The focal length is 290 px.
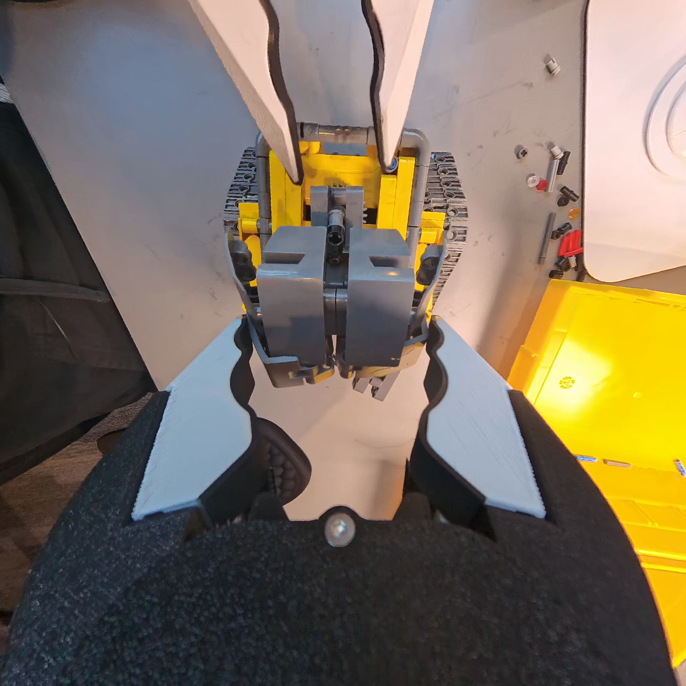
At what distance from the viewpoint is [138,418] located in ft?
0.257

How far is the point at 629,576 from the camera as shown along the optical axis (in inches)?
1.94

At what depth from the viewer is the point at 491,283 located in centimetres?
27.4

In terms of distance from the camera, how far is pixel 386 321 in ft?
0.362

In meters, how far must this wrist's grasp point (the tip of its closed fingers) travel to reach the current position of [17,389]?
0.295

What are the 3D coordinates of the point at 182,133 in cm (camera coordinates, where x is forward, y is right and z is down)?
(23.9, -13.4, -17.5)

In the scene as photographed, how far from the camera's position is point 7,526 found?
1.498m

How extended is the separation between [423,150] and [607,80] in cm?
20.1

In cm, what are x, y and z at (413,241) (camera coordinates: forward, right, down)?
(15.6, 3.8, -5.5)

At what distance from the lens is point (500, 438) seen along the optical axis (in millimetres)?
73

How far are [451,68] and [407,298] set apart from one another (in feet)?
0.758

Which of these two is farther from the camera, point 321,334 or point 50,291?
point 50,291

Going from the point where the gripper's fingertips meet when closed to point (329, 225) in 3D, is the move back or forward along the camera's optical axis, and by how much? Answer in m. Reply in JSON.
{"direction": "back", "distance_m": 0.029}

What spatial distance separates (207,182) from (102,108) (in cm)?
9.5

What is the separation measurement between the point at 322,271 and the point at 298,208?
0.217 feet

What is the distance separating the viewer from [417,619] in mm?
42

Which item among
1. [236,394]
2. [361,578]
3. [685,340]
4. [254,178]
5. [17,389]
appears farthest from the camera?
[685,340]

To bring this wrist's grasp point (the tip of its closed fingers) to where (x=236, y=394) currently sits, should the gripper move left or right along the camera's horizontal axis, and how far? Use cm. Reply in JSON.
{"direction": "left", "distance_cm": 3.3}

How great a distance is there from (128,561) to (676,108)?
390mm

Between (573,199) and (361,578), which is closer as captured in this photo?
(361,578)

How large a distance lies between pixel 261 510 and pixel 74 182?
13.58 inches

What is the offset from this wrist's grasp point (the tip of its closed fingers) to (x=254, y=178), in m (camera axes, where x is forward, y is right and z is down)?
(0.018, -0.052, -0.083)

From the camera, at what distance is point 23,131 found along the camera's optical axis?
246 mm

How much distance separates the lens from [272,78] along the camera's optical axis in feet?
0.336

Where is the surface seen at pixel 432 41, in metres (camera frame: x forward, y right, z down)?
(0.213, 0.066, -0.223)

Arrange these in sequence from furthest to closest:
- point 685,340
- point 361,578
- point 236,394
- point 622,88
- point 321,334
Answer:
point 685,340 → point 622,88 → point 321,334 → point 236,394 → point 361,578

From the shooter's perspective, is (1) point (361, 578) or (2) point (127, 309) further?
(2) point (127, 309)
